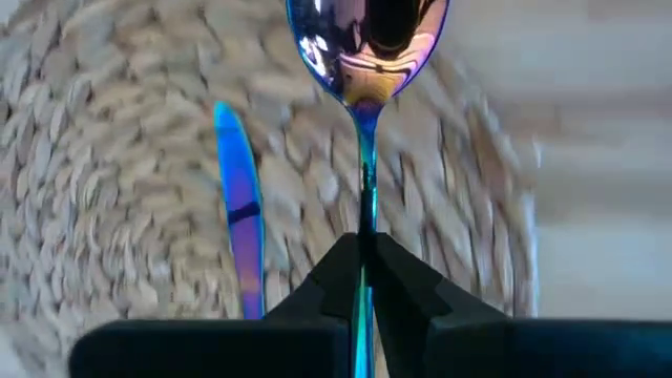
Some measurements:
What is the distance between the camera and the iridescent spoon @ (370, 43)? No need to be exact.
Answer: 9 cm.
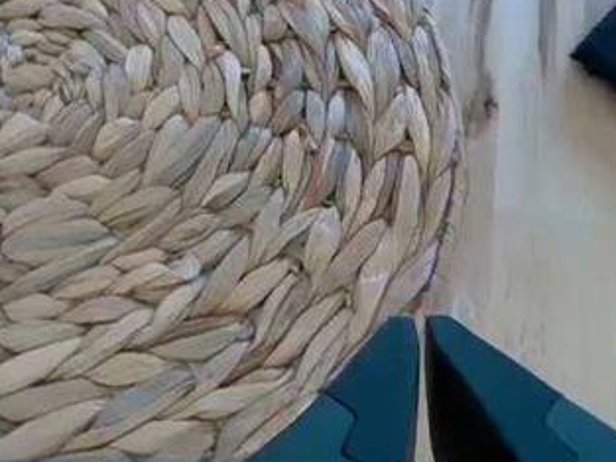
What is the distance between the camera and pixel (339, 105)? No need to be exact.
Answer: 28 cm.
